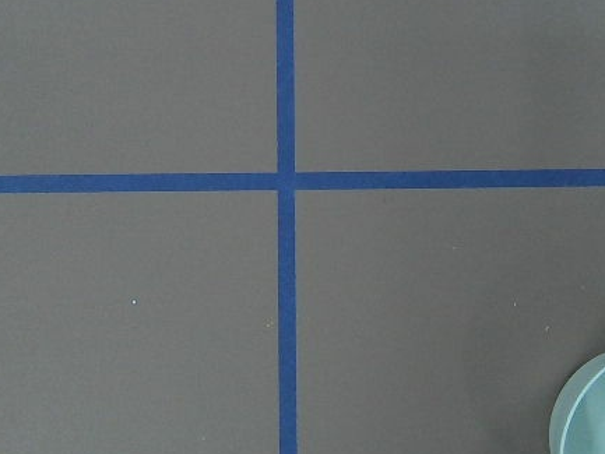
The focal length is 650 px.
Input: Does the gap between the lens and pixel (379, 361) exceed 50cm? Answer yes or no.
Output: No
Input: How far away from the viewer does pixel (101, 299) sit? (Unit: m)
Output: 0.373m
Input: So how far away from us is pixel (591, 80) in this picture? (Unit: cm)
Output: 37.0cm
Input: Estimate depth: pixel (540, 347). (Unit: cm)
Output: 37.3cm
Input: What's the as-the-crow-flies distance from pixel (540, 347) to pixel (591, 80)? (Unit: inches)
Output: 6.2in
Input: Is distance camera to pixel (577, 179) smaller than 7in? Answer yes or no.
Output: No
